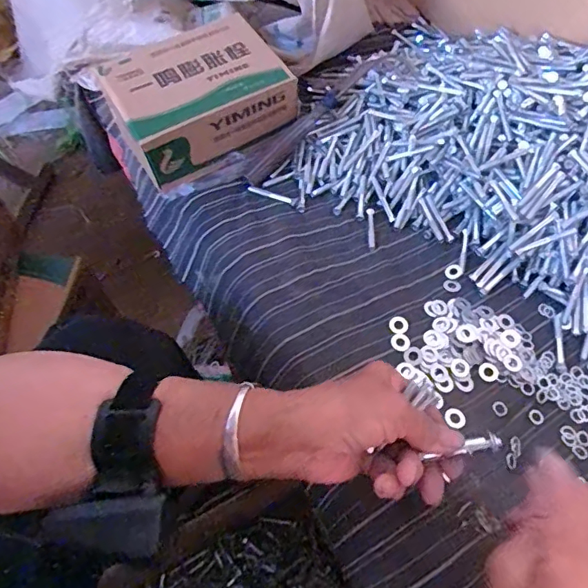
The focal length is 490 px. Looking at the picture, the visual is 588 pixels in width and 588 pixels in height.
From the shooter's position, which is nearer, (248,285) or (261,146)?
(248,285)

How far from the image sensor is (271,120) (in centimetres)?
54.5

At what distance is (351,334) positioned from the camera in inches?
17.30

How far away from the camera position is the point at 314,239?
0.501 metres

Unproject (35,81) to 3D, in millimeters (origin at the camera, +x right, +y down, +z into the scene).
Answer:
(-395, -330, 773)

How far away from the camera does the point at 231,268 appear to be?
493 millimetres

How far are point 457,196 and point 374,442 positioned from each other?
1.000ft

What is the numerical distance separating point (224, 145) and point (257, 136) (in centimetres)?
4.1

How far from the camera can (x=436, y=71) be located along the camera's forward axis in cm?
55.2

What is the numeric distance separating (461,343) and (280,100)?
32.3cm

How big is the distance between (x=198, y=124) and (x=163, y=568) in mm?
623

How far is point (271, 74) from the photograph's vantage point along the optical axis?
20.17 inches

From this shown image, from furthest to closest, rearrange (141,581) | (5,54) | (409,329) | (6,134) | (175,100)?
1. (5,54)
2. (6,134)
3. (141,581)
4. (175,100)
5. (409,329)

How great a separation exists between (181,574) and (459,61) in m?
0.781

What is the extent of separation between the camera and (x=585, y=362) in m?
0.430

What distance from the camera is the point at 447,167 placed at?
1.708 ft

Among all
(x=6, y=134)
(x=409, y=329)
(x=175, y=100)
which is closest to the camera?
(x=409, y=329)

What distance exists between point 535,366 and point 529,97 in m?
0.276

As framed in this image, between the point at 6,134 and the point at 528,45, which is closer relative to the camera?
the point at 528,45

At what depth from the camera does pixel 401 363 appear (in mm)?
424

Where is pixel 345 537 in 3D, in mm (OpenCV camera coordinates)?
(76, 341, 723)

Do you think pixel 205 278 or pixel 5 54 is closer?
pixel 205 278

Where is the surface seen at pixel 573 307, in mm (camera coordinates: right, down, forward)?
(270, 13, 450)
